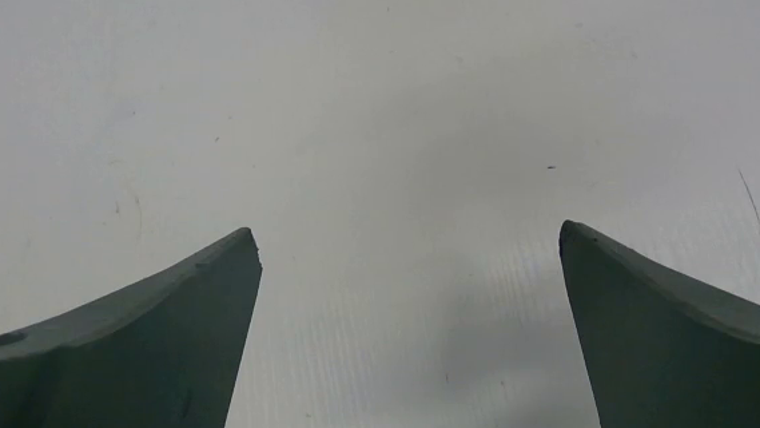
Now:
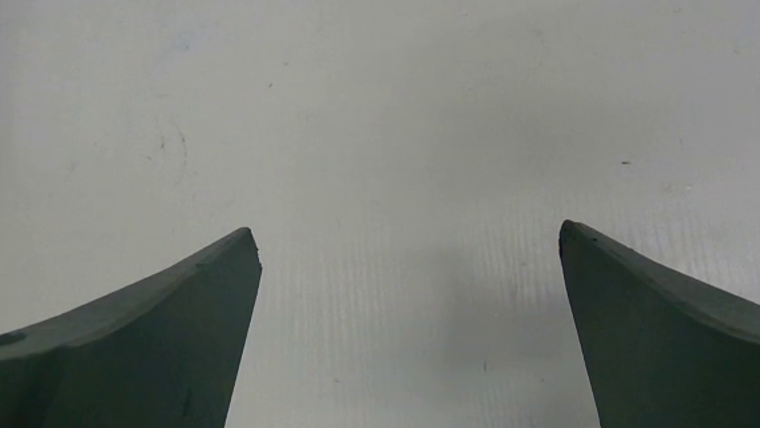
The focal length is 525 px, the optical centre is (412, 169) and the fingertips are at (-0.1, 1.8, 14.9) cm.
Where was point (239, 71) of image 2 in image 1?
[186, 129]
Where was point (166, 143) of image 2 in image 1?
[121, 208]
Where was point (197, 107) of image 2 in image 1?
[148, 168]
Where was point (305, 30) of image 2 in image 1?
[245, 83]
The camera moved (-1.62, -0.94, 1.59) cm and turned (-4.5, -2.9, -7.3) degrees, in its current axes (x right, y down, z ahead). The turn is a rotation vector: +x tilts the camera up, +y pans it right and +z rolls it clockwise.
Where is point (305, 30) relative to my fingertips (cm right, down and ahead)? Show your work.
In image 1: (245, 83)
Lens distortion: small
With the camera's turn undone = (245, 83) rotated by (4.5, 2.9, 7.3) degrees = (286, 23)
Shift in x = 286 - 305 = -19 px
Pixels from centre = 286 - 412 = -126 px
Depth = (focal length × move right - pixels from centre × move ahead) / shift = (525 × (-1.62) - (-126) × 1.59) / (-19) = (-850.5 - (-200.34)) / (-19) = -650.16 / (-19) = 34.2 cm
Right of the camera = (x - centre x) × depth / focal length = (305 - 412) × 34.2 / 525 = -7.0 cm
Down from the camera = (y - centre y) × depth / focal length = (30 - 169) × 34.2 / 525 = -9.1 cm
From the fingertips = (right, down, depth) - fingertips = (-7.0, -9.1, 34.2) - (-0.1, 1.8, 14.9) = (-6.9, -10.9, 19.3) cm
If I closed now, would that point be between the fingertips? no
